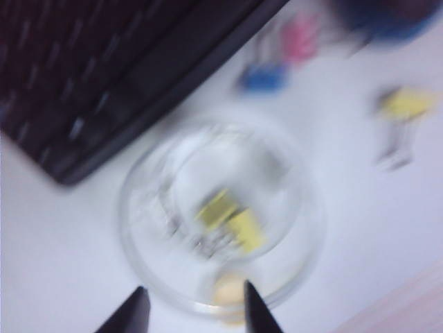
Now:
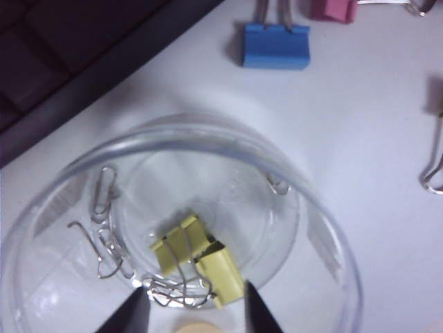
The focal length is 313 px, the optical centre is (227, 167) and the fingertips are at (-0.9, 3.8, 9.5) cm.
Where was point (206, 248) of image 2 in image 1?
[236, 208]
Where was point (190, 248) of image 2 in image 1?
[225, 209]
